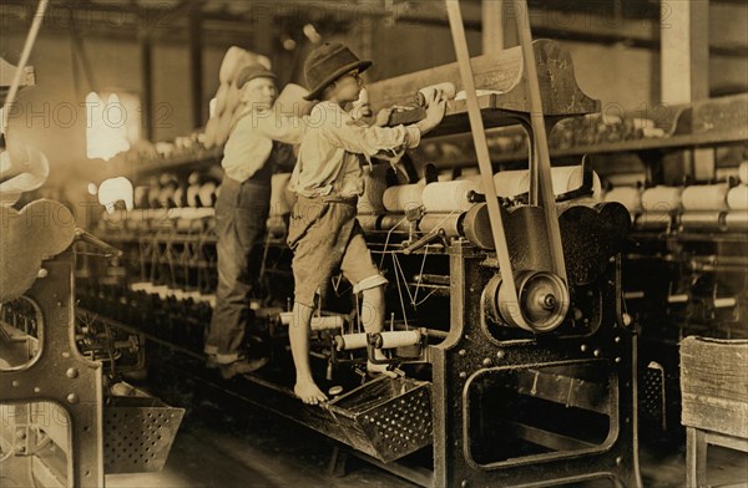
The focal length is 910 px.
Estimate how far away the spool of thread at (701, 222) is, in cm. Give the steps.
Edges: (678, 220), (723, 220)
True size: about 22.8 cm
Size in pixels = 723 - 678 = 45 px
Depth = focal length * true size / size in pixels = 910 * 22.8 / 45 = 461.1 cm
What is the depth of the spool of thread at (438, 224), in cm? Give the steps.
Edges: (419, 222), (460, 226)
True size: about 16.1 cm
Size in pixels = sqrt((460 - 419)^2 + (226 - 222)^2) = 41 px
Depth = focal length * true size / size in pixels = 910 * 16.1 / 41 = 357.3 cm
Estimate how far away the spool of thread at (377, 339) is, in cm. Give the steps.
Edges: (334, 343), (421, 337)
True size: about 31.4 cm
Size in pixels = sqrt((421 - 334)^2 + (343 - 337)^2) = 87 px
Depth = focal length * true size / size in pixels = 910 * 31.4 / 87 = 328.4 cm
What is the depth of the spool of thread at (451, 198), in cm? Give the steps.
Edges: (421, 192), (475, 189)
True size: about 21.2 cm
Size in pixels = sqrt((475 - 421)^2 + (192 - 189)^2) = 54 px
Depth = focal length * true size / size in pixels = 910 * 21.2 / 54 = 357.3 cm
